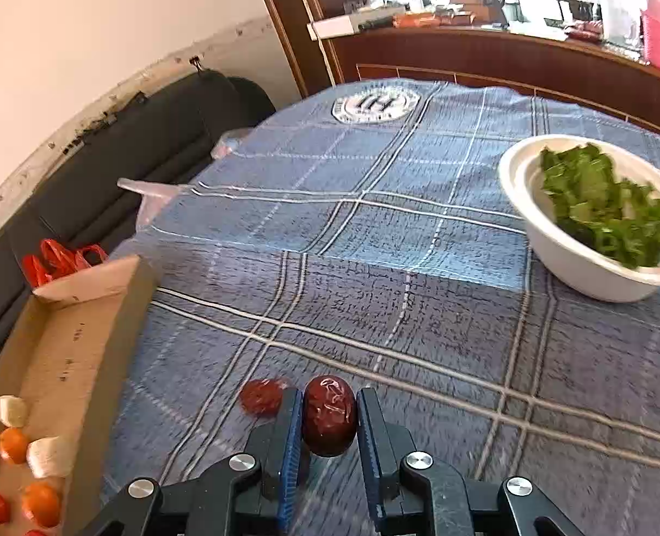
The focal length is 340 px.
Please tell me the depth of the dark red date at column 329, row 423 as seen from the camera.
10.3 cm

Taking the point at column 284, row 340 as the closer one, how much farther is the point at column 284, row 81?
112.2 cm

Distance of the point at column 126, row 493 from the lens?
5.5 cm

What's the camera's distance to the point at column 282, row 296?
23.0 cm

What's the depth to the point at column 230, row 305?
24.0 cm

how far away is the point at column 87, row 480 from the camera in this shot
14.2 cm

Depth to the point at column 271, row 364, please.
19.2 cm

